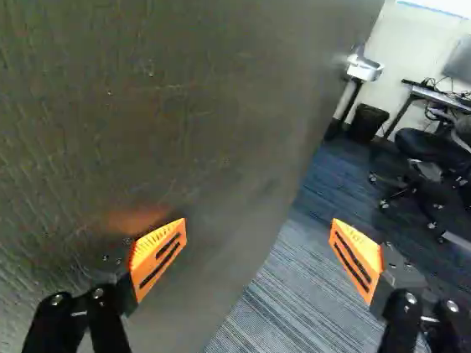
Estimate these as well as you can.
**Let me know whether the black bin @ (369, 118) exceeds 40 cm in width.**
no

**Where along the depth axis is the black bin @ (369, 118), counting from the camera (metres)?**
2.372

